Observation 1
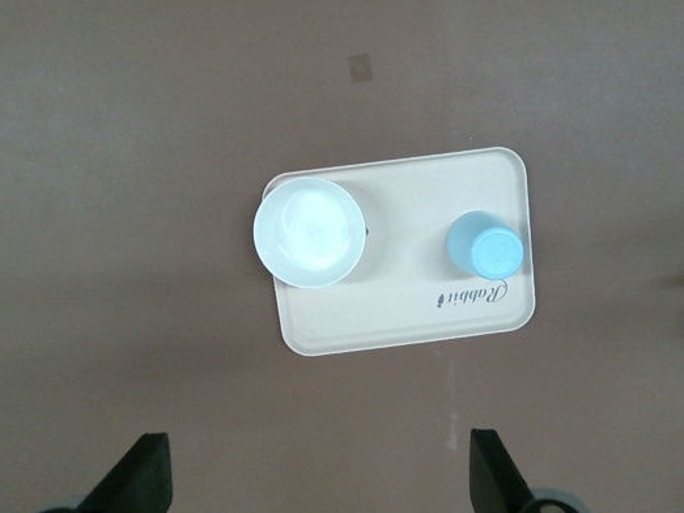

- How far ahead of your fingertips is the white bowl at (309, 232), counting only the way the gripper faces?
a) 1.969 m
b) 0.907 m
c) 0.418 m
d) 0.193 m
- c) 0.418 m
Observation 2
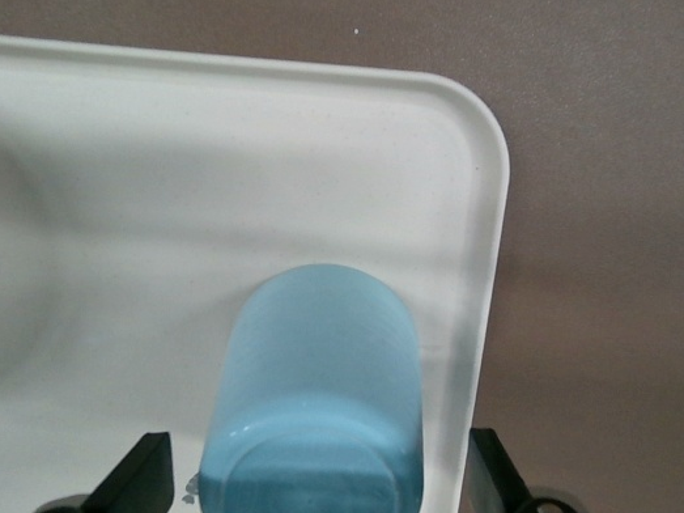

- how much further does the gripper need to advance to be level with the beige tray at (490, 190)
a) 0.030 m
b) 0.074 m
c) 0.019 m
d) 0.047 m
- a) 0.030 m
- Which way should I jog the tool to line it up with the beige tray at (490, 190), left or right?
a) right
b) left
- a) right
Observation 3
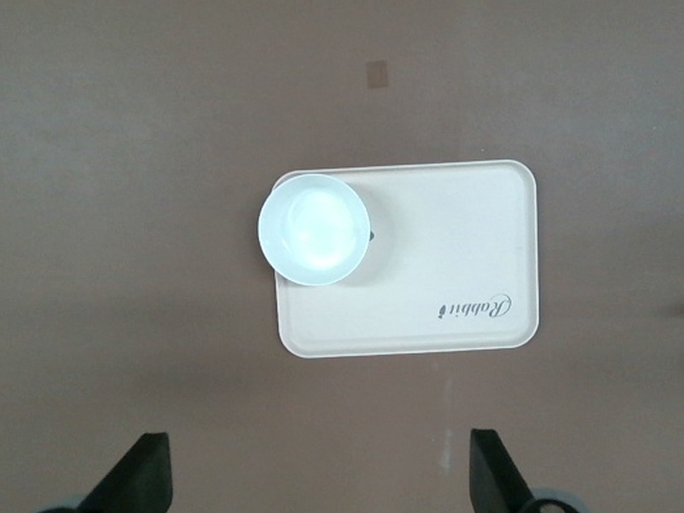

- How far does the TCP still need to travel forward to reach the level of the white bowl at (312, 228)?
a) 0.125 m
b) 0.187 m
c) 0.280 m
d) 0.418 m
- d) 0.418 m
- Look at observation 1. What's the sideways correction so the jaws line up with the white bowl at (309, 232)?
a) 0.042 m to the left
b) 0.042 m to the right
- a) 0.042 m to the left
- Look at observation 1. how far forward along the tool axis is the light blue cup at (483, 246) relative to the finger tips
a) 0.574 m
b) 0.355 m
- b) 0.355 m
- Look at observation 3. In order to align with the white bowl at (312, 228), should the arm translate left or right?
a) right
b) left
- b) left
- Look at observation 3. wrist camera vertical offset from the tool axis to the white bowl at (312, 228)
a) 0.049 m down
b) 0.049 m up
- b) 0.049 m up
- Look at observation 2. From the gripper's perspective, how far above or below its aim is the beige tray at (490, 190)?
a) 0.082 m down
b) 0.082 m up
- b) 0.082 m up
